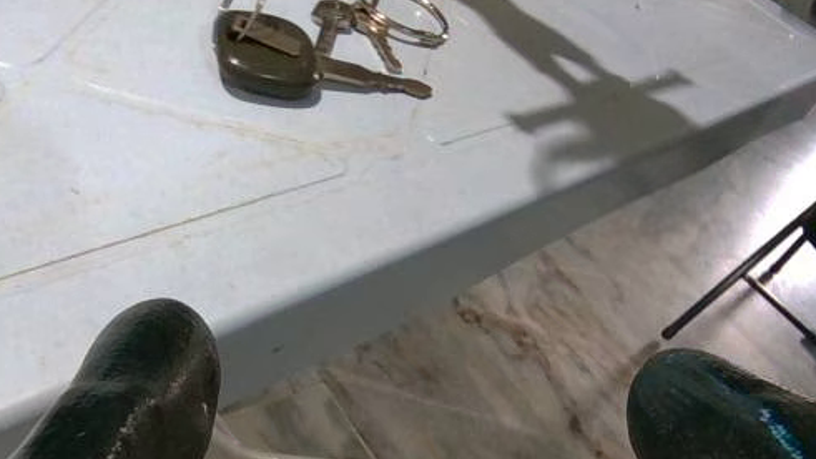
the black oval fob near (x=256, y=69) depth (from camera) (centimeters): 21
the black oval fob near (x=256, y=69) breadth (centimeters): 3
